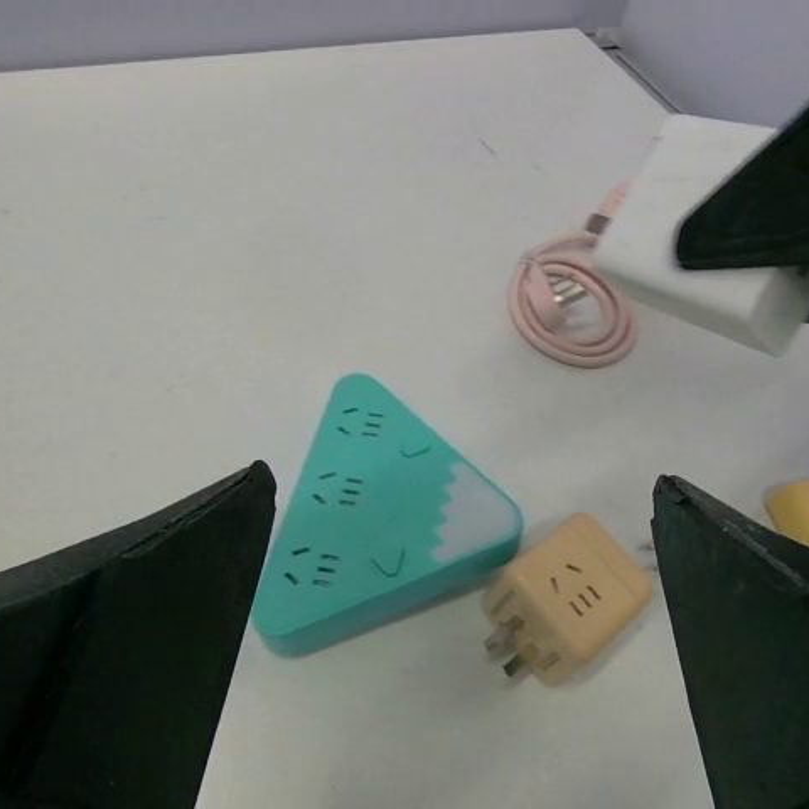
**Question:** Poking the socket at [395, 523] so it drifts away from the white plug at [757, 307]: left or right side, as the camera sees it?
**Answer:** right

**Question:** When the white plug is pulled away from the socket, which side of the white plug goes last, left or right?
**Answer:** left

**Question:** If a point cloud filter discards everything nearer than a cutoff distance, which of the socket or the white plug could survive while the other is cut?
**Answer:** the socket

